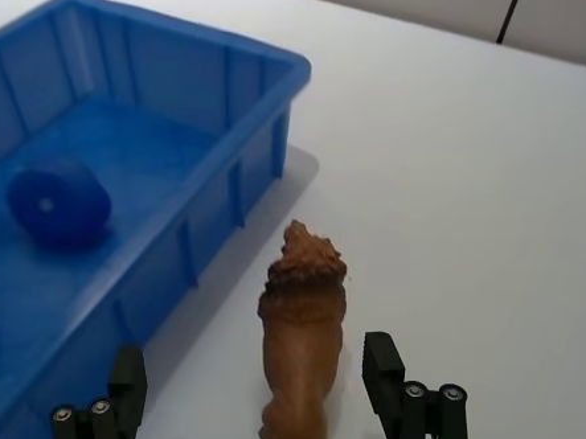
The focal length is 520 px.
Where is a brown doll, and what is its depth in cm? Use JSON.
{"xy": [300, 329], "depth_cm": 18.9}
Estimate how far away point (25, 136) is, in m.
0.338
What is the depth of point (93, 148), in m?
0.337
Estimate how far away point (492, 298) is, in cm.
26.1
